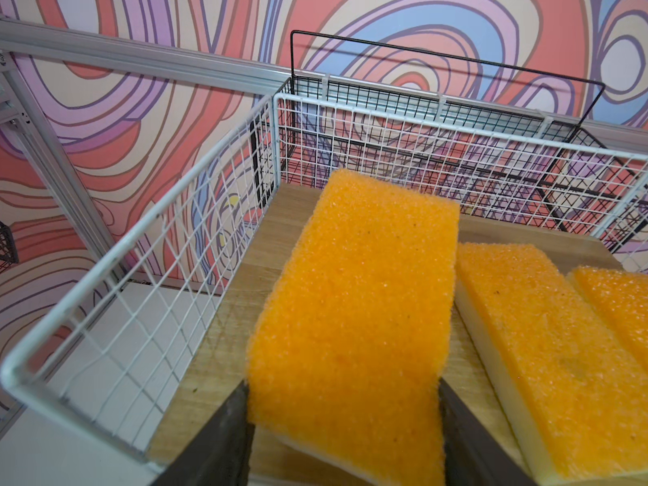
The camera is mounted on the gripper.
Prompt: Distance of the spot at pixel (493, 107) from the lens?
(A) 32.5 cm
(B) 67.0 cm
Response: (A)

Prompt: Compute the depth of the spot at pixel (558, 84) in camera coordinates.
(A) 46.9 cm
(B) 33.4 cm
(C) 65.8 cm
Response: (B)

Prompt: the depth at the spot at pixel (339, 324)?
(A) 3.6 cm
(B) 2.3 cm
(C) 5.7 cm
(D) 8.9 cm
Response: (D)

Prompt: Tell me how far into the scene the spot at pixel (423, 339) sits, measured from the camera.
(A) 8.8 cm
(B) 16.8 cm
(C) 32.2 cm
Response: (A)

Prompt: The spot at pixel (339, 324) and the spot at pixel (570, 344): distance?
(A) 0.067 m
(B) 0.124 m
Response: (B)

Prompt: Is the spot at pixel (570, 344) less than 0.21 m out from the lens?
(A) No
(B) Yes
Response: (B)

